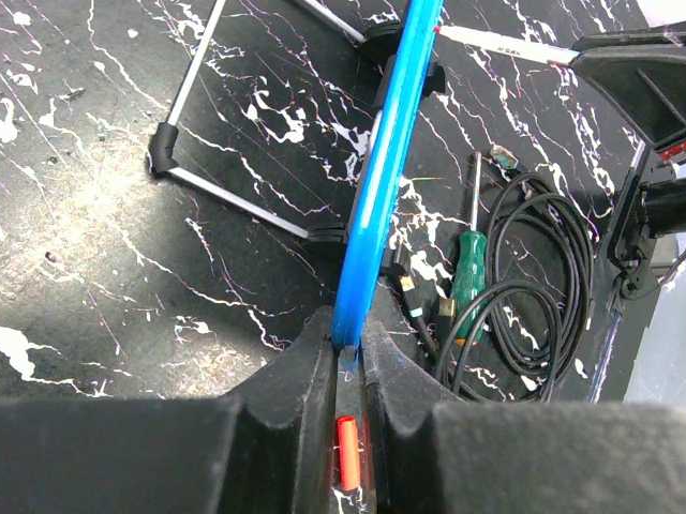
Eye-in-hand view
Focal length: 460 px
From the lens, point (330, 179) is about 31 centimetres away.
Looking through the camera, the green-handled screwdriver at (468, 269) is about 35 centimetres away.
From the viewpoint of this photo, point (358, 108) is 33 centimetres away.
Point (671, 151) has a depth from the camera of 29 centimetres.
The distance between the lens and point (331, 351) is 10 centimetres.
